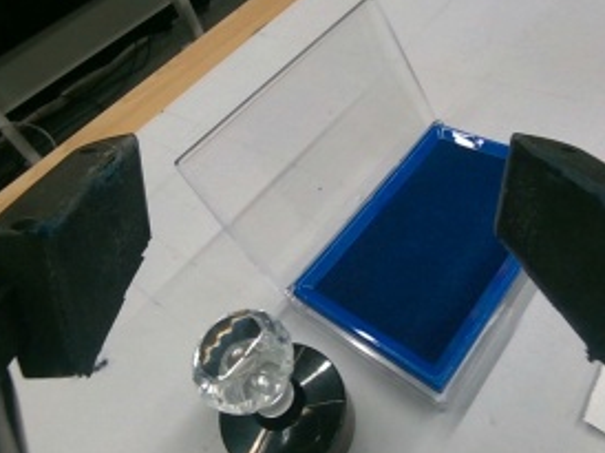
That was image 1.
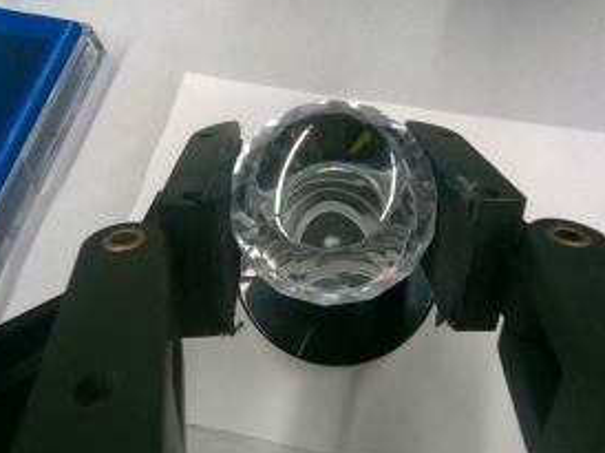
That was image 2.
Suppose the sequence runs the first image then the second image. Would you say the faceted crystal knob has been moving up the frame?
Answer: yes
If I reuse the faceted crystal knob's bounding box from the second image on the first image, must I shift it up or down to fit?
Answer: down
